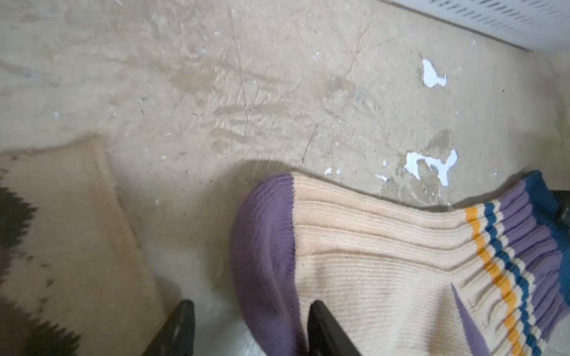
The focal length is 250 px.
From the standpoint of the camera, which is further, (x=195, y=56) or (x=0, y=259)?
(x=195, y=56)

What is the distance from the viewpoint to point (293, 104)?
134mm

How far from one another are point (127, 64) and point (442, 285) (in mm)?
197

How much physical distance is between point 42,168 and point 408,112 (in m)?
0.199

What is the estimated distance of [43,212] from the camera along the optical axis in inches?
2.71

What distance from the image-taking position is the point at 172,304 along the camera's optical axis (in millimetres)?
92

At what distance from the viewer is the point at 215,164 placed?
10.8 cm

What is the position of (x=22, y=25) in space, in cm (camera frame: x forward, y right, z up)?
(7.6, -9.0, 4.9)

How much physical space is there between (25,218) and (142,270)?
3.7 cm

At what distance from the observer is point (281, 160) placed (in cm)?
12.6

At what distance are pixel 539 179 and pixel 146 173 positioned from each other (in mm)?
332

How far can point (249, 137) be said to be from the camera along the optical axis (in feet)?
0.387

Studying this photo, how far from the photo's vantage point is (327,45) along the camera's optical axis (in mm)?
152

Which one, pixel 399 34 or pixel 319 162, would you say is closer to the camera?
pixel 319 162

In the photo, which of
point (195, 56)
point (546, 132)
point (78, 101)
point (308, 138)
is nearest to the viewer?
point (78, 101)

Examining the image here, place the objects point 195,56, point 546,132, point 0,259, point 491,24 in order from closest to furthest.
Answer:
point 0,259
point 195,56
point 491,24
point 546,132

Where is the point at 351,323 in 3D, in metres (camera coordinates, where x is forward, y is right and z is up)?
(0.122, 0.029, -0.062)

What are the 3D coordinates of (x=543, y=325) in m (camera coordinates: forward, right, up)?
(0.229, 0.200, -0.109)

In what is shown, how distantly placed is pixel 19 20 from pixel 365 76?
0.167m

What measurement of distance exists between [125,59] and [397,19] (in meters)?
0.185

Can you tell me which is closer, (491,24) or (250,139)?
(250,139)

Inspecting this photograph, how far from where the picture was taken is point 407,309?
14.5 cm

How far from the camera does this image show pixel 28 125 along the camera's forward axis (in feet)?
0.245
